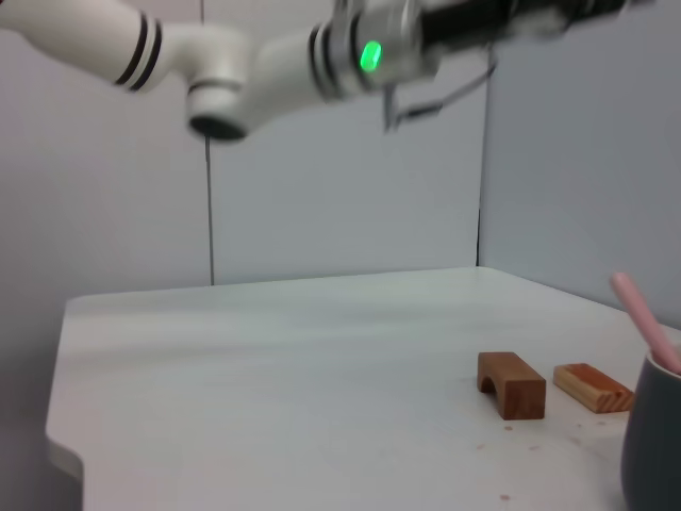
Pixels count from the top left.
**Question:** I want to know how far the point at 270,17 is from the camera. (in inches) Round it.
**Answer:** About 32 in

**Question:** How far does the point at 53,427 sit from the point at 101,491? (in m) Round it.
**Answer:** About 0.10 m

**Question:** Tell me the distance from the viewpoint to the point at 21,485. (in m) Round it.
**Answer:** About 0.80 m

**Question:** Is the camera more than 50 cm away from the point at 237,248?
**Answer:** Yes

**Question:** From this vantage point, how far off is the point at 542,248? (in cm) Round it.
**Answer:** About 87 cm

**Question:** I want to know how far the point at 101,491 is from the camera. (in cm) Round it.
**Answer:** About 35 cm

